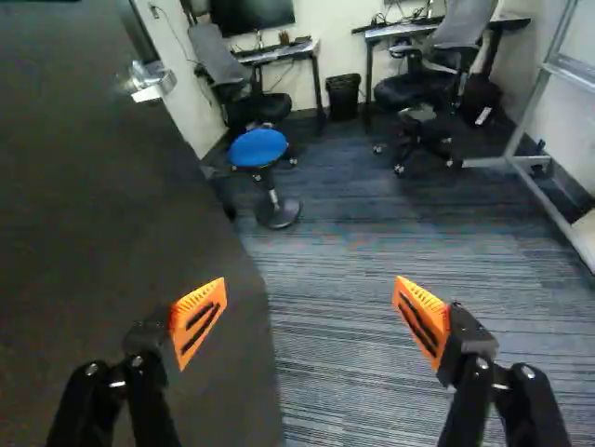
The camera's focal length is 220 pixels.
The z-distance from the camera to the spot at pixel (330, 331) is 101.7 cm.
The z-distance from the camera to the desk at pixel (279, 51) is 205.0 cm.
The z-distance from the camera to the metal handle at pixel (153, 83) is 37.9 cm.
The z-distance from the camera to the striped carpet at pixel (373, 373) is 88.0 cm.
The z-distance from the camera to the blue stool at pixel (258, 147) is 116.5 cm.
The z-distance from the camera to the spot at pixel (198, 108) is 220.5 cm.
